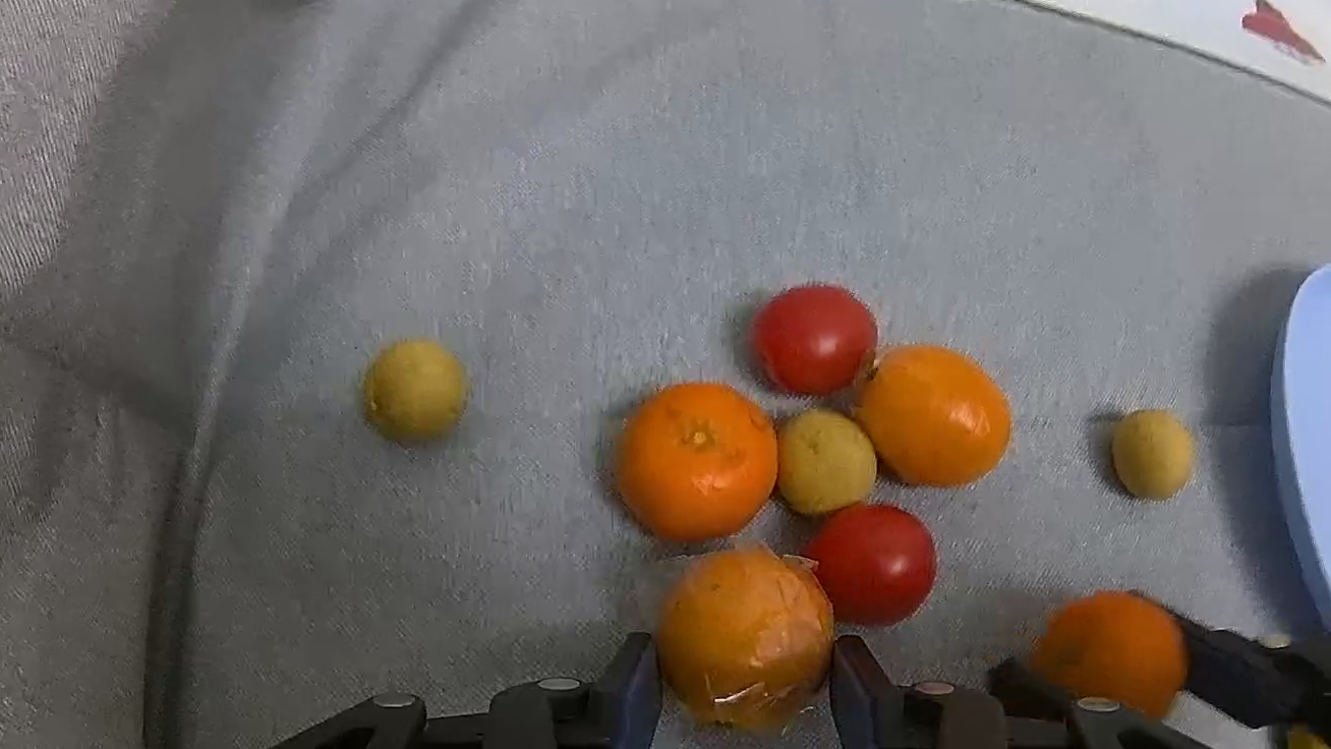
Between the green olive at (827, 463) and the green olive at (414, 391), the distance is 104mm.
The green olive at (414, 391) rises 21mm from the table.
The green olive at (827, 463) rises 20mm from the table.
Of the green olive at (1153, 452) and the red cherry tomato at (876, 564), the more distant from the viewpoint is the green olive.
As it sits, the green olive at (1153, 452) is 18mm tall.
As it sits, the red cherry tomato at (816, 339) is 22mm tall.
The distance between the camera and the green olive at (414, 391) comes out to 173mm.
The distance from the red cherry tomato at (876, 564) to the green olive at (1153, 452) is 102mm.
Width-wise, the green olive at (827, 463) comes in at 25mm.
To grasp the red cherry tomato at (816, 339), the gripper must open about 33mm.
